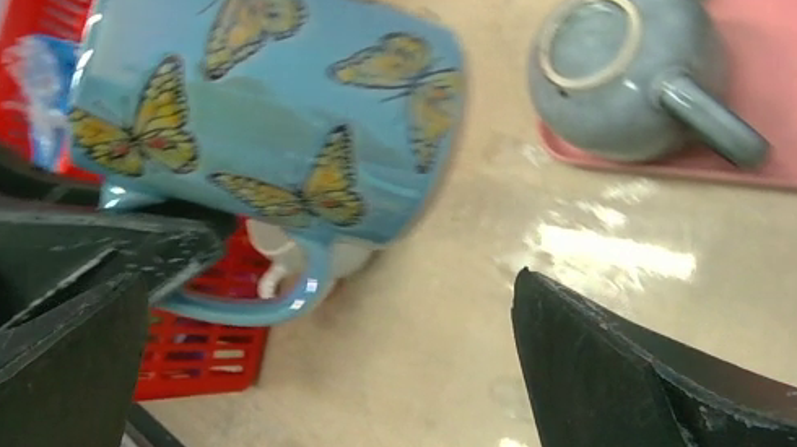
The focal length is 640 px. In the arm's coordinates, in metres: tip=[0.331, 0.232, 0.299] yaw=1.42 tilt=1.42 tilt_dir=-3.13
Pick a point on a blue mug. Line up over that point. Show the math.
Blue mug: pixel (246, 86)
Where the gripper would land: (743, 412)
Gap right in the image ≈ -0.015 m
Gap up in the image ≈ 0.057 m
Image right, in the arm's axes = (cos(yaw), sin(yaw)) = (cos(1.42), sin(1.42)) = (0.150, 0.989)
Image up, in the arm's axes = (-sin(yaw), cos(yaw)) = (-0.989, 0.150)
Move = gap right × image right + gap up × image up = -0.015 × (0.150, 0.989) + 0.057 × (-0.989, 0.150) = (-0.059, -0.006) m
Target = tip + move = (0.331, 0.232) + (-0.059, -0.006) = (0.272, 0.226) m
Length of the move = √((-0.059)² + (-0.006)²) = 0.059 m
Lined up before moving (within 0.02 m)? 0.059 ≥ 0.02, so no
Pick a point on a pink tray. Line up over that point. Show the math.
Pink tray: pixel (778, 17)
Where the gripper would land: (743, 412)
Gap right in the image ≈ 0.075 m
Gap up in the image ≈ 0.194 m
Image right, in the arm's axes = (cos(yaw), sin(yaw)) = (cos(1.42), sin(1.42)) = (0.150, 0.989)
Image up, in the arm's axes = (-sin(yaw), cos(yaw)) = (-0.989, 0.150)
Move = gap right × image right + gap up × image up = 0.075 × (0.150, 0.989) + 0.194 × (-0.989, 0.150) = (-0.181, 0.103) m
Target = tip + move = (0.331, 0.232) + (-0.181, 0.103) = (0.150, 0.335) m
Length of the move = √((-0.181)² + 0.103²) = 0.208 m
Lined up before moving (within 0.02 m)? 0.208 ≥ 0.02, so no
